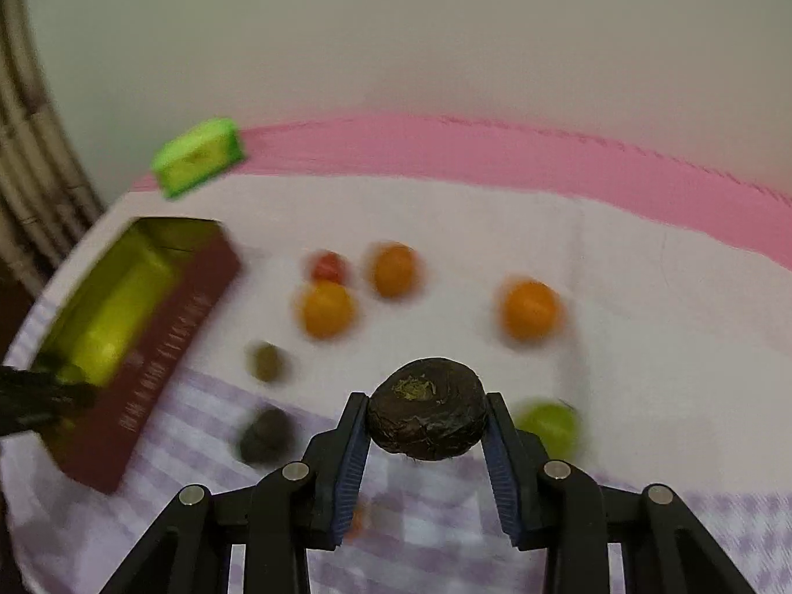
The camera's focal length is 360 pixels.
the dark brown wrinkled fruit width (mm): 35
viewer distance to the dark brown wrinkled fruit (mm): 98
